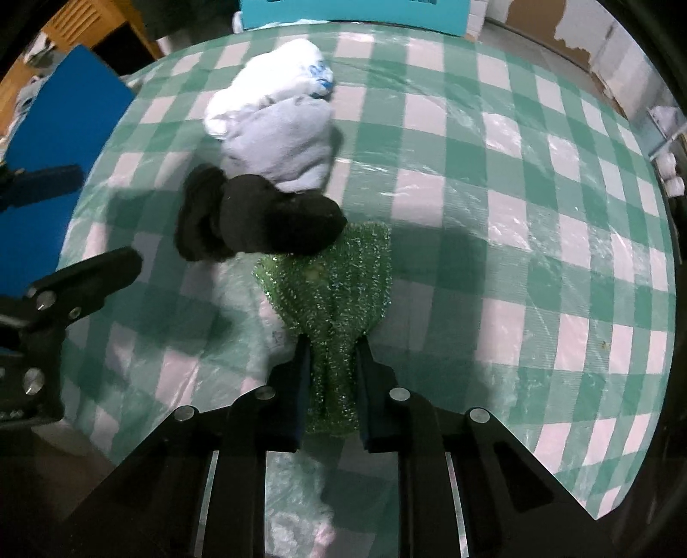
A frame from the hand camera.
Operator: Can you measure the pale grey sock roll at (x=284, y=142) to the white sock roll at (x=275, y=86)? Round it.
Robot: approximately 6 cm
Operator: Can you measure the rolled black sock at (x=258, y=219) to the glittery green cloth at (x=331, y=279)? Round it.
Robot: approximately 4 cm
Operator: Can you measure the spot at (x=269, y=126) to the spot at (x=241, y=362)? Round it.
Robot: approximately 12 cm
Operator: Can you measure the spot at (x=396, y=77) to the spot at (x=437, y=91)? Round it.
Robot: approximately 3 cm
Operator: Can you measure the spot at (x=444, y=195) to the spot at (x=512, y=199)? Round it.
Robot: approximately 5 cm
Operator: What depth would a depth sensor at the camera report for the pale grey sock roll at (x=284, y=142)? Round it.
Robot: approximately 11 cm
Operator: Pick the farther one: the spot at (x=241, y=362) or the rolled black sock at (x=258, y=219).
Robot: the spot at (x=241, y=362)
